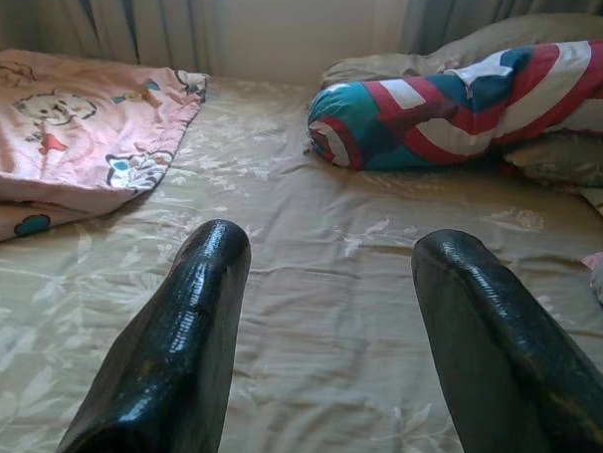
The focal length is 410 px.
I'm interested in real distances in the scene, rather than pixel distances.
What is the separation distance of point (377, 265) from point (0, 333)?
1.771 feet

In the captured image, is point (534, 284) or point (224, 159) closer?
point (534, 284)

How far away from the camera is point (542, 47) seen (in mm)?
840

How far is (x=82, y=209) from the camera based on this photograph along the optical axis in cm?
66.6

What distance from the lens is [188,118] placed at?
1.032m

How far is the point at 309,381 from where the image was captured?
1.593 feet

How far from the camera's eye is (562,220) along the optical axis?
849 mm

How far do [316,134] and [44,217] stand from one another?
0.560 metres

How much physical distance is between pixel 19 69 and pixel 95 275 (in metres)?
0.852

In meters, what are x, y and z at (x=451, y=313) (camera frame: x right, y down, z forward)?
(0.031, 0.018, 0.083)

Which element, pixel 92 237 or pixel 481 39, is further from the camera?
pixel 481 39

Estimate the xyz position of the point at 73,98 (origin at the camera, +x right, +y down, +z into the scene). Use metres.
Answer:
(-0.591, -0.332, 1.025)

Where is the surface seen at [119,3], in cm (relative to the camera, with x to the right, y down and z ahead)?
(-57.6, -70.6, 125.4)

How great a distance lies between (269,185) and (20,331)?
1.637ft

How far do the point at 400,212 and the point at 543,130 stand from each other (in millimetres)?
365

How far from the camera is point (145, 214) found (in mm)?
719

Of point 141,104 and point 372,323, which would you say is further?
point 141,104

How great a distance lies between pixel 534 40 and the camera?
0.964 metres

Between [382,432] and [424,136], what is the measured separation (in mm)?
631

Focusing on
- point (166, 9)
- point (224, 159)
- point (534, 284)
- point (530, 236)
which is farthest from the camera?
point (166, 9)

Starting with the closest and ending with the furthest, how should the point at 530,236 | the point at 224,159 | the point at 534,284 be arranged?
the point at 534,284 → the point at 530,236 → the point at 224,159

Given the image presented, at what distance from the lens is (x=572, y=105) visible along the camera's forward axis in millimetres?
802

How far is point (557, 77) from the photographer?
2.615ft
